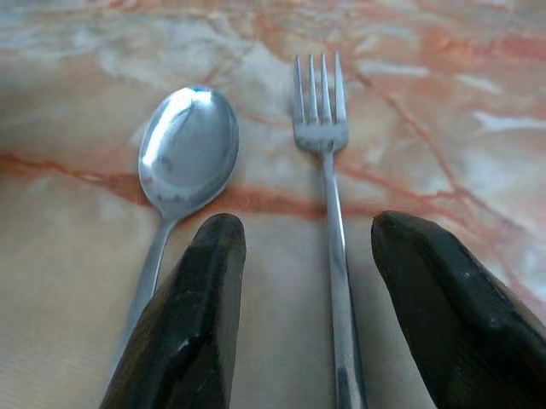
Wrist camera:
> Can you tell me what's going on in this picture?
A metal spoon and a metal fork lie side by side on a marble-patterned surface, with two black gripper fingers reaching in from the bottom.
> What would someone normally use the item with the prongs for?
It is normally used for picking up and eating food.
> Which is nearer to the camera, would you say: the spoon located at x=183, y=158 or the spot at pixel x=363, y=29?
The spoon located at x=183, y=158.
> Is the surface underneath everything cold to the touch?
I can't tell its temperature from a photo.
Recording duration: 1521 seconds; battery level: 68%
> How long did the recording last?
The recording lasted 1521 seconds.
